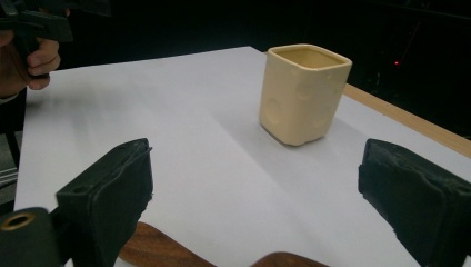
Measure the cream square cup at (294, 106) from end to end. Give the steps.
Actual size ≈ 13.7 cm
Endpoints: (283, 143), (313, 46)
Size in the image = sqrt((313 - 283)^2 + (143 - 46)^2) = 102 px
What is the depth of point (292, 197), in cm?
25.3
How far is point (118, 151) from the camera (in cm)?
8.0
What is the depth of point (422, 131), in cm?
40.3
